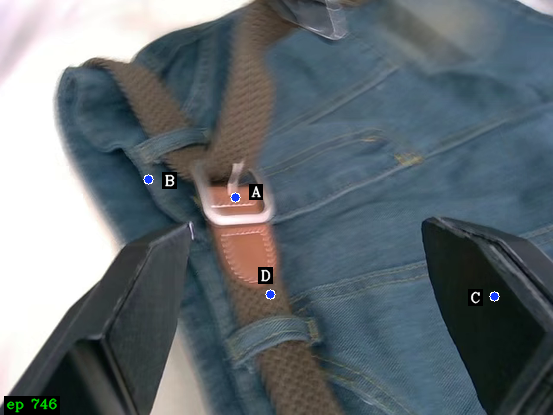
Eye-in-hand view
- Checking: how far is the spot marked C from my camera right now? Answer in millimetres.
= 68
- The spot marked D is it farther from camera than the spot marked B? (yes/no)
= No.
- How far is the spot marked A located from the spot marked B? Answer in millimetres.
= 55
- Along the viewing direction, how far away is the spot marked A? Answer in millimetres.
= 162
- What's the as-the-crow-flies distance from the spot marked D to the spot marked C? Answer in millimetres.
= 93
